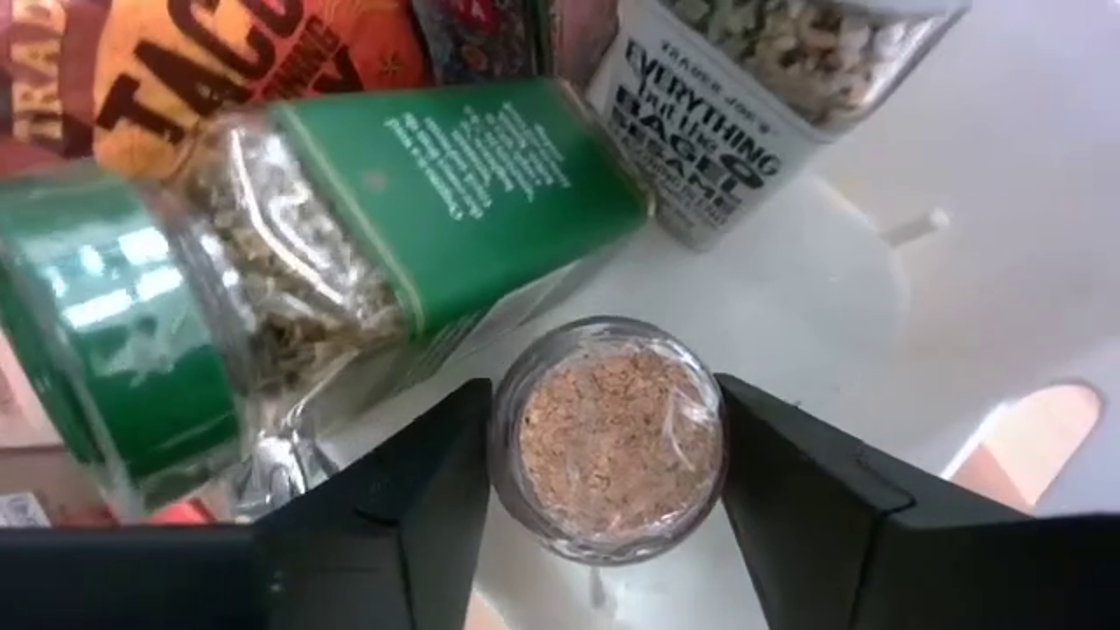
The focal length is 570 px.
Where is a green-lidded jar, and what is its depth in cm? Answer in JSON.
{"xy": [130, 352], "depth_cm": 5.4}
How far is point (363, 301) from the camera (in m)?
0.07
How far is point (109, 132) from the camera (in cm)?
7.5
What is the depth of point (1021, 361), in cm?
15.1
